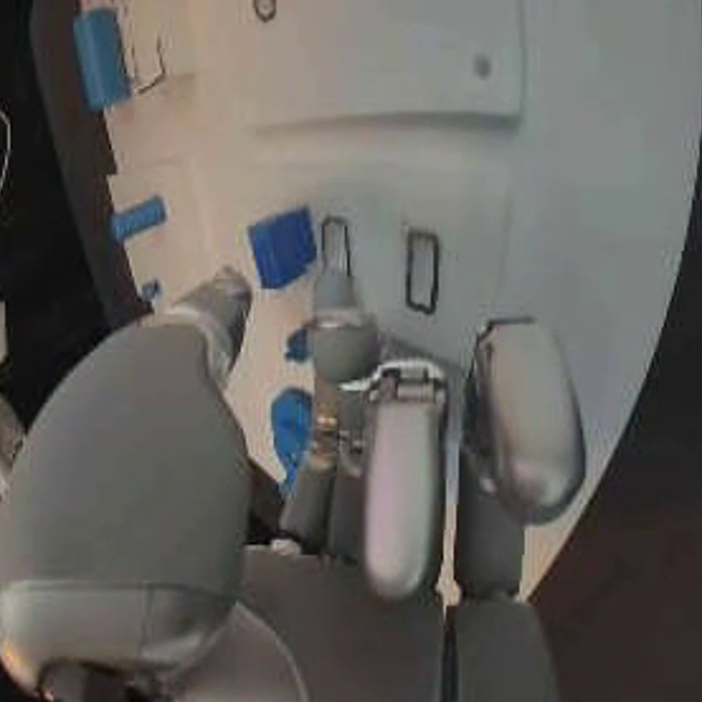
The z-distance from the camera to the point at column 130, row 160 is 0.22 m.
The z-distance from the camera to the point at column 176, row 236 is 0.21 m.
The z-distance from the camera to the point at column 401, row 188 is 0.11 m.
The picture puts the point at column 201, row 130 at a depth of 0.16 m.
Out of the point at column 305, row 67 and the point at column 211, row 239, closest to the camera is the point at column 305, row 67.
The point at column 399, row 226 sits 0.12 m from the camera.
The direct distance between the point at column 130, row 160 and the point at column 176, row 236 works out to 0.08 m.
